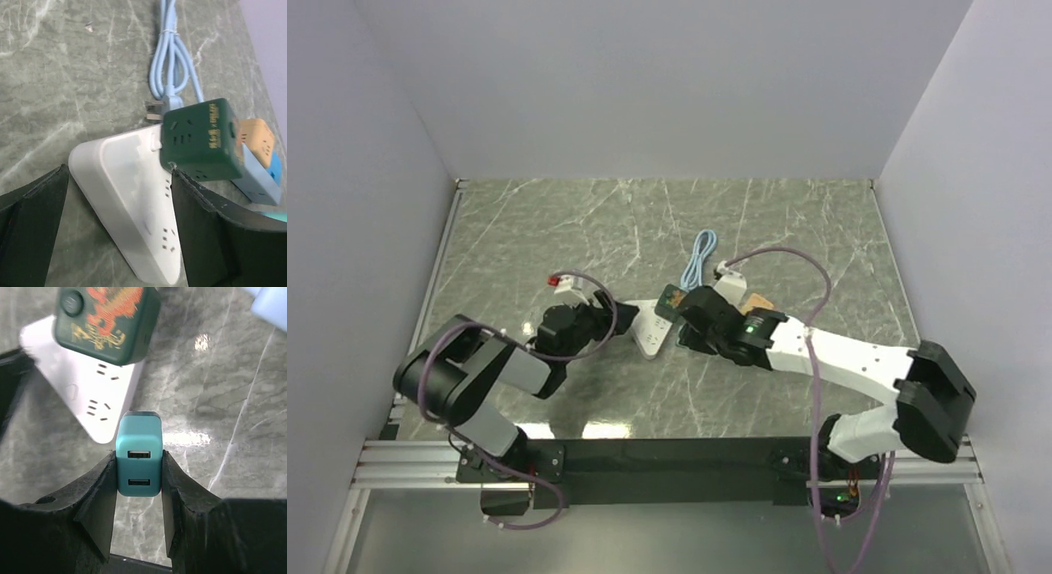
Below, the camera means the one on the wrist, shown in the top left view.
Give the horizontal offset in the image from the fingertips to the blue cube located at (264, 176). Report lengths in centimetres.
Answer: 20.2 cm to the right
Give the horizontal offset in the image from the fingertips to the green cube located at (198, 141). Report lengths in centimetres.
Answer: 6.0 cm to the right
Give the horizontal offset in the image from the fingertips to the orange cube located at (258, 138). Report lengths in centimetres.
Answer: 18.3 cm to the right
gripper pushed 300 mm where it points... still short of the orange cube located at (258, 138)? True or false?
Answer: false
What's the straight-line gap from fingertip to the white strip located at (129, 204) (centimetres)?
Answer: 2.6 cm
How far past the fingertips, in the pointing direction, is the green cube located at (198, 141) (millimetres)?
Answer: 39 mm
